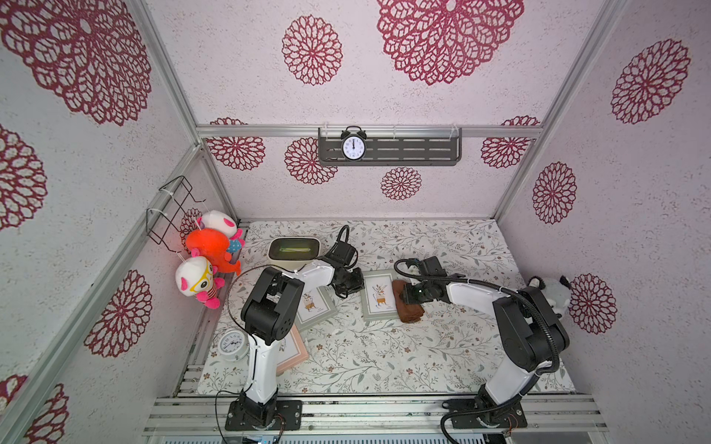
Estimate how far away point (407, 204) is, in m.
1.23
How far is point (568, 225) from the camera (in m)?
0.88
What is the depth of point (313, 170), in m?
1.09
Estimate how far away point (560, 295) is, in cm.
76.4
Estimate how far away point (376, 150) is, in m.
0.96
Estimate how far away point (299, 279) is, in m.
0.58
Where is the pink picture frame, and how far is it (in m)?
(292, 351), 0.862 m
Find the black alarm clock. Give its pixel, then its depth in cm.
(353, 145), 91.3 cm
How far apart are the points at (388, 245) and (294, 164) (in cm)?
49.5
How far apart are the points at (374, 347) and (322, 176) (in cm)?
67.9
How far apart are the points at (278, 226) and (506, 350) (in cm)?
97.6
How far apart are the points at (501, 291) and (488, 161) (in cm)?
69.9
